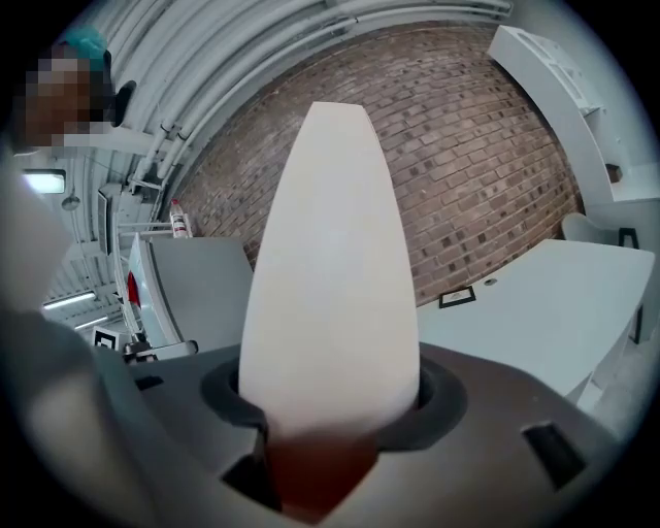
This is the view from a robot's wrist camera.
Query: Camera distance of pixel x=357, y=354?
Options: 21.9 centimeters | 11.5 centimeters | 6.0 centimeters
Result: 6.0 centimeters
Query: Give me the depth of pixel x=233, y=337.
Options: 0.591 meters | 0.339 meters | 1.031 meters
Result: 0.591 meters
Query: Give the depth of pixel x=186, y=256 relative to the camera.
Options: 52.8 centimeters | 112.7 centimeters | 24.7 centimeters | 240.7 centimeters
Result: 52.8 centimeters
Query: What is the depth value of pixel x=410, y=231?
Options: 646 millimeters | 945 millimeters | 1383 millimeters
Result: 646 millimeters
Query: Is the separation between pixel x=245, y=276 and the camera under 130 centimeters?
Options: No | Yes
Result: Yes
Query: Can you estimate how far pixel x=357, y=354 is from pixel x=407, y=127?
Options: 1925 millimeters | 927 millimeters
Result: 927 millimeters
